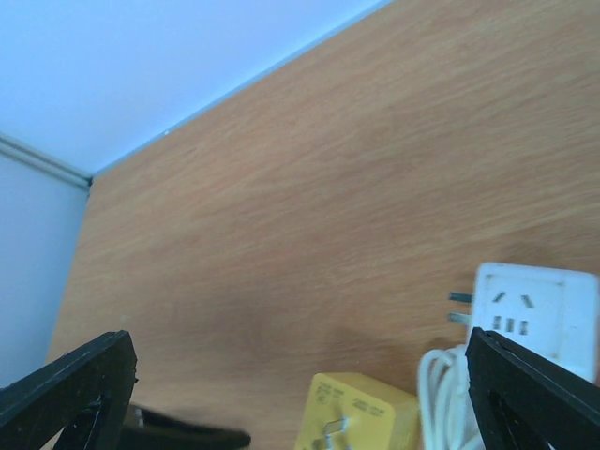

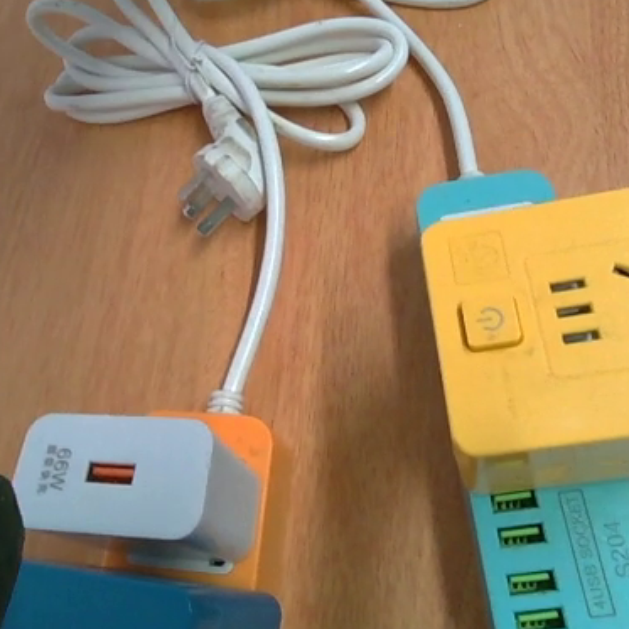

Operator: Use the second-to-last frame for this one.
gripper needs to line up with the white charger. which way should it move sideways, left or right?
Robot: right
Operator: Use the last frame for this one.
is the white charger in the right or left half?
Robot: left
